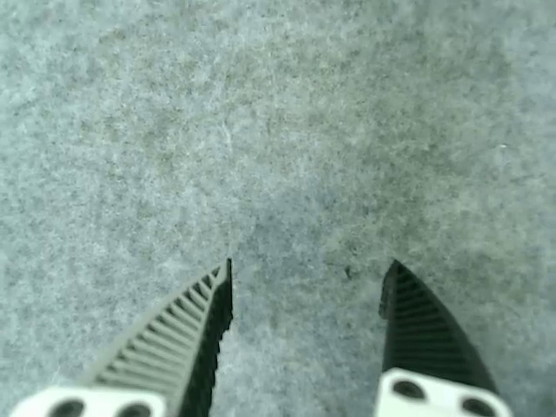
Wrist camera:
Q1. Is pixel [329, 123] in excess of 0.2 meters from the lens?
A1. No

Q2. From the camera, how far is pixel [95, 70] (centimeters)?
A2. 15.4 centimeters

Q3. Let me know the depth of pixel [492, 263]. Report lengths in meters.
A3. 0.146 meters

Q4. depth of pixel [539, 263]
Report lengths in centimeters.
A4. 14.6 centimeters

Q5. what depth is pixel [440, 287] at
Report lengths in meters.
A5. 0.146 meters

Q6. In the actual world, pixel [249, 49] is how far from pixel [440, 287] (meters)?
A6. 0.116 meters

